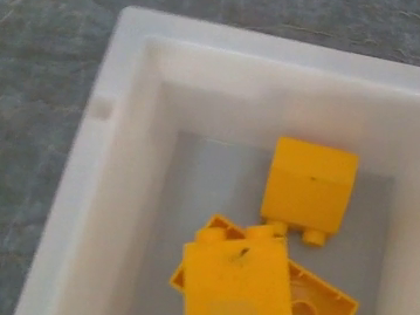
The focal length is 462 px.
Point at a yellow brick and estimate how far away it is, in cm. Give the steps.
Location: (235, 287)
Edge pixels: (185, 279), (289, 277)
Span in pixels = sqrt((289 - 185)**2 + (279 - 277)**2) = 104 px
Real span ~ 3.1 cm
Distance = focal length * real span / span in pixels = 462 * 3.1 / 104 = 13.8 cm
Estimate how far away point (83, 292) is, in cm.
13.1
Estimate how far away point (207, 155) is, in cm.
20.7
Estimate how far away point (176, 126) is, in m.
0.20
